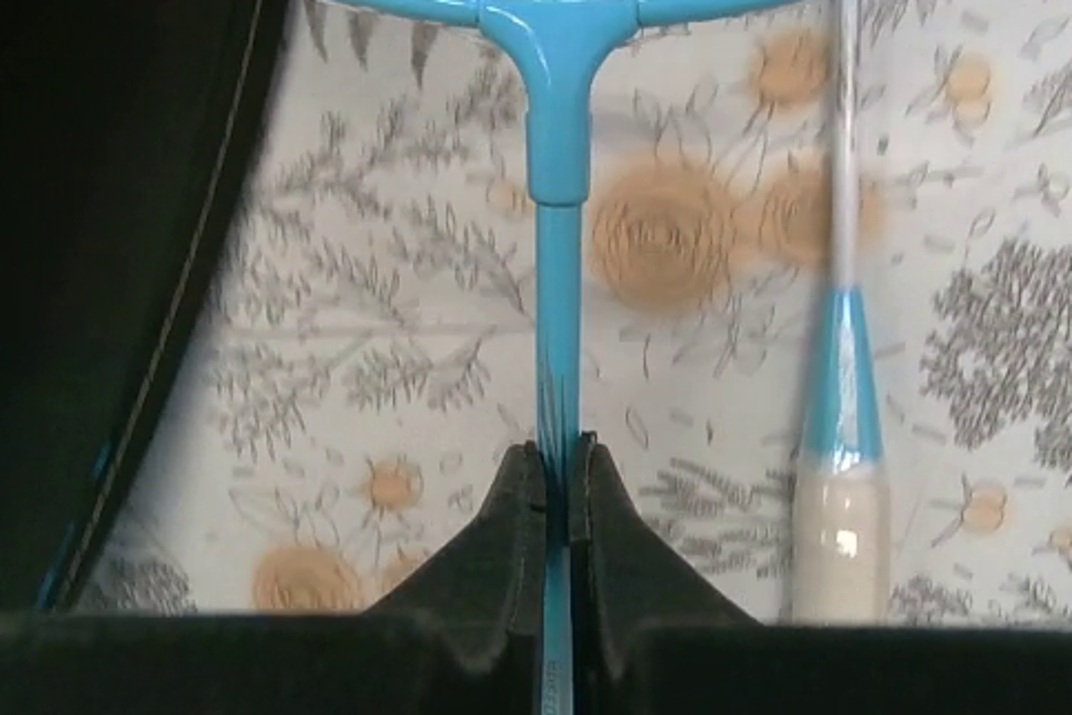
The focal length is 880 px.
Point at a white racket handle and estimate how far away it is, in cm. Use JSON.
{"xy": [840, 507], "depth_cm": 23.3}
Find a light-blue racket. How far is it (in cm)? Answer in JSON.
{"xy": [562, 18], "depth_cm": 11.2}
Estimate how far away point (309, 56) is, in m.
0.256
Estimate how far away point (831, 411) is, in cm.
23.3
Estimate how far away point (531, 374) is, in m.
0.264
